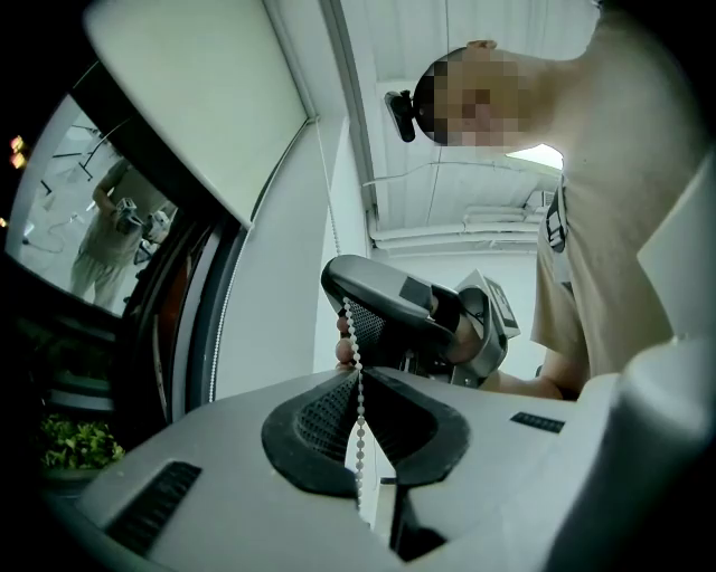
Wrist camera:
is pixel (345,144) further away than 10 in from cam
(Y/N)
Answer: Y
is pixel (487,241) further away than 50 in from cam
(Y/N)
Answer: Y
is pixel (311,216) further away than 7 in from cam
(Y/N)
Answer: Y
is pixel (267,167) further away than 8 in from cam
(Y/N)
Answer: Y
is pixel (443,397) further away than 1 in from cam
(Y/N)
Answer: Y
